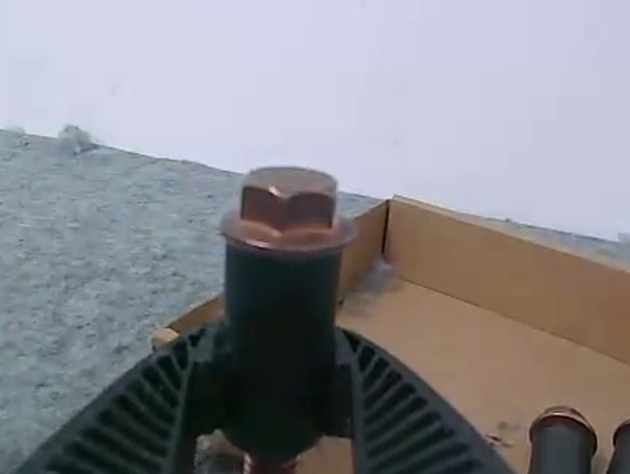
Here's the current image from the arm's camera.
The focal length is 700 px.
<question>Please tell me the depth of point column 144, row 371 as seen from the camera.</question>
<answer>11 centimeters</answer>
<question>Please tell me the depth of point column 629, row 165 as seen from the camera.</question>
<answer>42 centimeters</answer>
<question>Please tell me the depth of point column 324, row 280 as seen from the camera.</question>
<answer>11 centimeters</answer>
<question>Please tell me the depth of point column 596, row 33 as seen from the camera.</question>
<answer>40 centimeters</answer>
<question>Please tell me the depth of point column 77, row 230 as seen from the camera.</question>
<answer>41 centimeters</answer>
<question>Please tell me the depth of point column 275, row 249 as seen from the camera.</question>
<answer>11 centimeters</answer>
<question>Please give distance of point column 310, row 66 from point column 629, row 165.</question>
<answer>21 centimeters</answer>
